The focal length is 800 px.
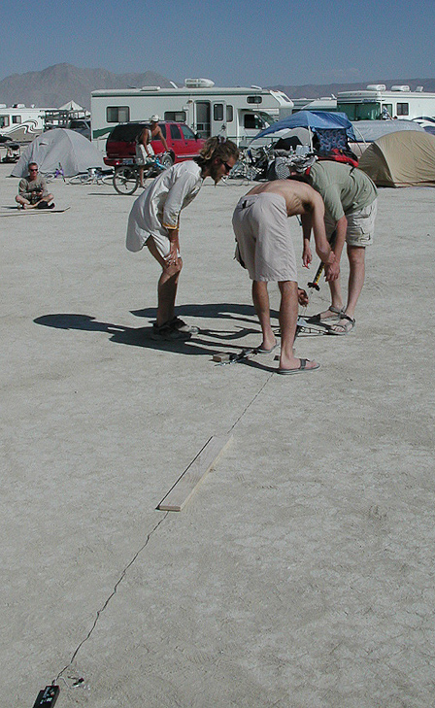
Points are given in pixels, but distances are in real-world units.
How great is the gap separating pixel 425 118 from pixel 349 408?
33.8 metres

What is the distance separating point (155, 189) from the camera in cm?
595

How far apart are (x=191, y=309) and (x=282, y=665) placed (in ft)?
16.4

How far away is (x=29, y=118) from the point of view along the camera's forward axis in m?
51.1

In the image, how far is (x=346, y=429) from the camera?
437 centimetres

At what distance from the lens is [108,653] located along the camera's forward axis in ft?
8.30

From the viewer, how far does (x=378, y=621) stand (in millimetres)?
2676

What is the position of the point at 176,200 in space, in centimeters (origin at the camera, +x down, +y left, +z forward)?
(-111, 30, 579)

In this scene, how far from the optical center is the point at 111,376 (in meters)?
5.36

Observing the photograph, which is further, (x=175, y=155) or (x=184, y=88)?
(x=184, y=88)

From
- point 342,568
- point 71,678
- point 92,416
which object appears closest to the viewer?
point 71,678

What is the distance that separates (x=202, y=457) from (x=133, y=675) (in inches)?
61.4

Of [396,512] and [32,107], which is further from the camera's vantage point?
[32,107]

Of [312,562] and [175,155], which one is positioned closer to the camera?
[312,562]

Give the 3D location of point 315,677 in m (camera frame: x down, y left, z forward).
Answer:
(0.97, -0.29, 2.42)

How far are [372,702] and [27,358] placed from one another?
13.2 ft

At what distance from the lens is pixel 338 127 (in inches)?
915

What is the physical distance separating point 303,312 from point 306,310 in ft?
0.21

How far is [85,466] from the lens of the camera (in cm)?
394

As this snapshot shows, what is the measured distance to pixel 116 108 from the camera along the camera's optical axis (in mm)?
30328

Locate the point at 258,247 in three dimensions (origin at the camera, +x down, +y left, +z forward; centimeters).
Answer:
(-71, -28, 537)

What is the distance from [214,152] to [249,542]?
10.4ft

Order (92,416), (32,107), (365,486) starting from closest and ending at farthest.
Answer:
(365,486) < (92,416) < (32,107)
